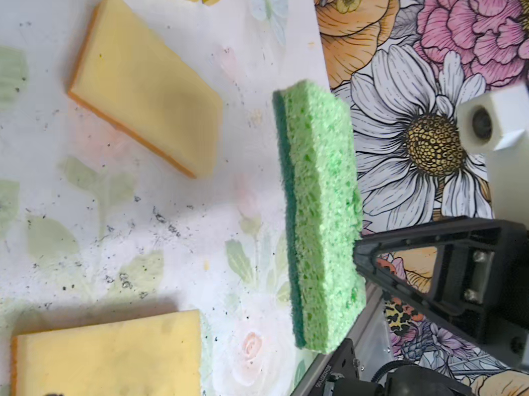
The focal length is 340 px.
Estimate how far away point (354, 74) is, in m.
0.62
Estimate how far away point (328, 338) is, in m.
0.16
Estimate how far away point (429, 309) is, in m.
0.20
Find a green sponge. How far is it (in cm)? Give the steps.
Location: (323, 203)
Edge pixels: (310, 81), (335, 348)
Size in pixels = sqrt((335 - 310)^2 + (348 - 81)^2) = 268 px
True size ≈ 11.8 cm
Distance = focal length * true size / size in pixels = 340 * 11.8 / 268 = 15.0 cm
